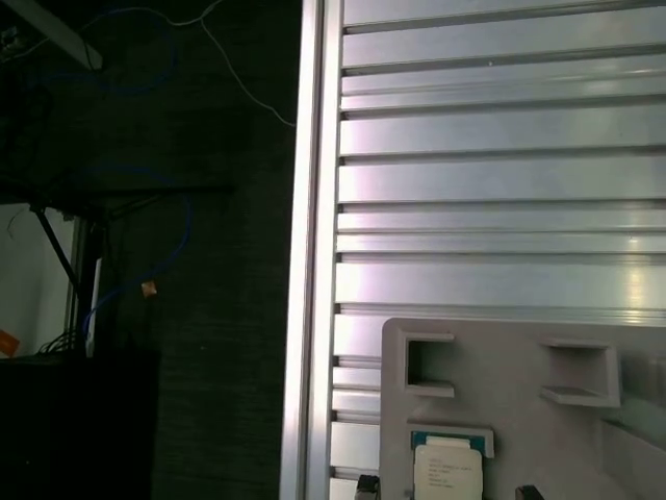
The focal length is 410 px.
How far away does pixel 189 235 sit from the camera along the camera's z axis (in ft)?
4.172

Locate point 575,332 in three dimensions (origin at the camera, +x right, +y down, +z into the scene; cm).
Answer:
(18.1, 5.7, 30.5)

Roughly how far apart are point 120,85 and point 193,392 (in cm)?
100.7

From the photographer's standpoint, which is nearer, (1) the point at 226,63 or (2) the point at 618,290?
(2) the point at 618,290

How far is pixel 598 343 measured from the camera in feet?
0.927

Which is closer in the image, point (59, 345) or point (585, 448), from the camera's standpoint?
point (585, 448)

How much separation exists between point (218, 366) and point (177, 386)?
141mm

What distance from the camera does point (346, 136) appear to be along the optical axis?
321 millimetres

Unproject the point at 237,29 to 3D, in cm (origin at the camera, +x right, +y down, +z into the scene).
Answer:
(-30.9, -73.1, 132.1)

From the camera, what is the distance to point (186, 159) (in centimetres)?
130.8

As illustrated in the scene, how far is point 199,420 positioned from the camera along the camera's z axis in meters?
1.227

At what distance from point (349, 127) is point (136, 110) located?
4.108 ft

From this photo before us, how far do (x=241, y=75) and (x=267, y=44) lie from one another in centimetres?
13.2

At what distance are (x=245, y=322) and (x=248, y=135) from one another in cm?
58.0

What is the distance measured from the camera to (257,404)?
1219 millimetres

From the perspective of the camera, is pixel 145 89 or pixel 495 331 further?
pixel 145 89

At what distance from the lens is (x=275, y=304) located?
48.92 inches

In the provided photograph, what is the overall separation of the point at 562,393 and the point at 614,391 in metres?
0.032

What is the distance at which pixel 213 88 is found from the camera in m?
1.311

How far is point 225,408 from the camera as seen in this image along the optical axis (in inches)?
48.11

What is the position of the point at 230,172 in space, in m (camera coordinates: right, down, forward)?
(-0.323, -0.263, 1.293)
